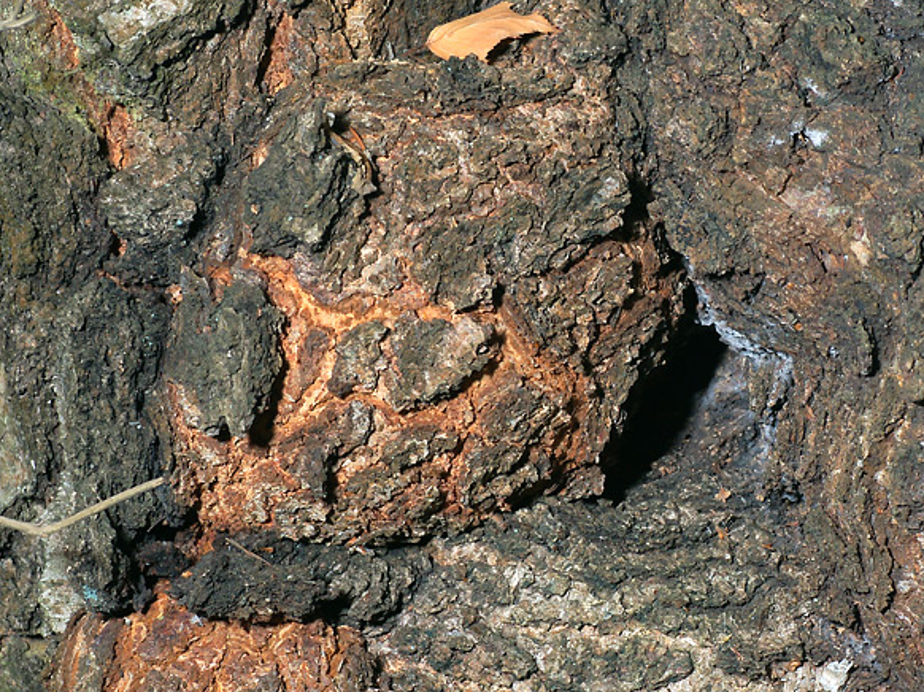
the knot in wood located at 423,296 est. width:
11.8 centimeters
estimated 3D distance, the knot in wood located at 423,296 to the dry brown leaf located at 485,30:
7.3 centimeters
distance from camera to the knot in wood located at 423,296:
56.1 centimeters
